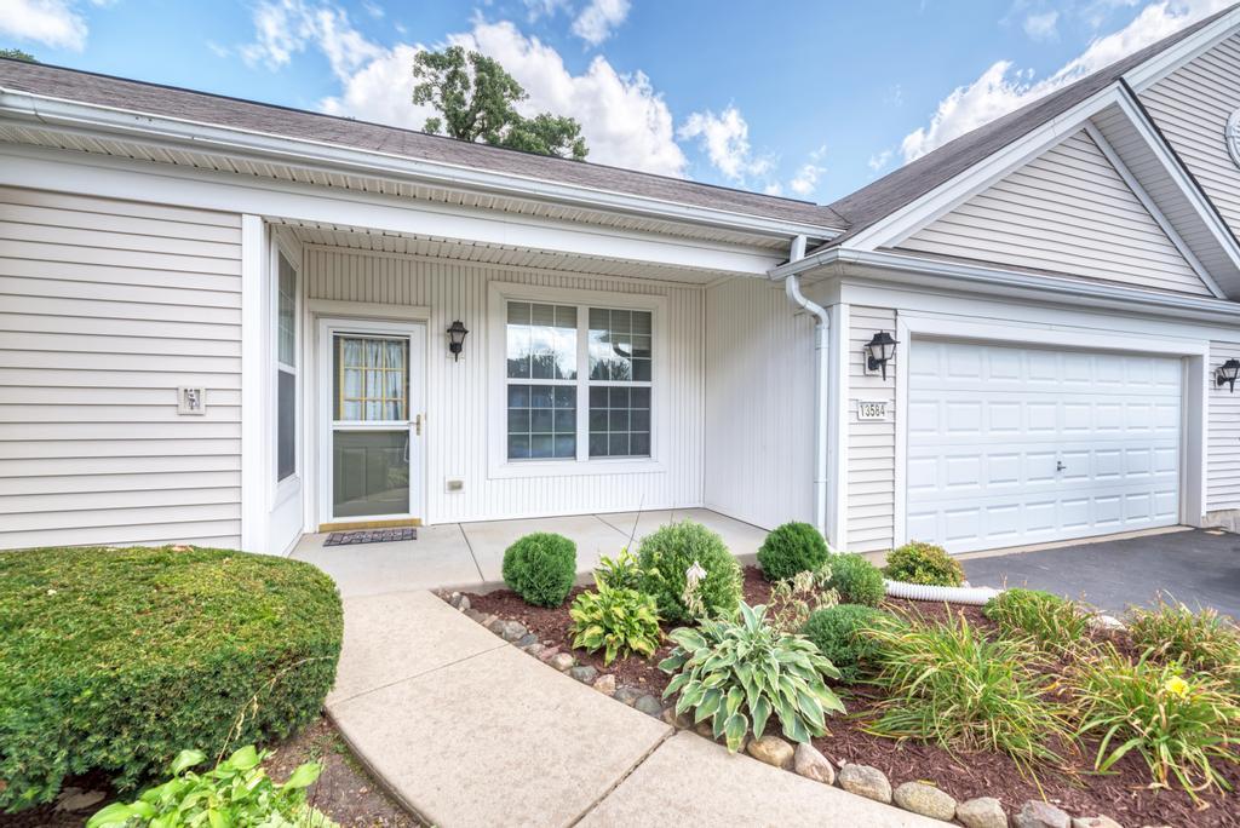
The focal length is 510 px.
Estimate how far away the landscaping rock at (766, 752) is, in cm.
186.8
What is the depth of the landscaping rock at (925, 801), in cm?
163.7
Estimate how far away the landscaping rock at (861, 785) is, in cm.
171.9
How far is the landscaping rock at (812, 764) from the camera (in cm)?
179.4
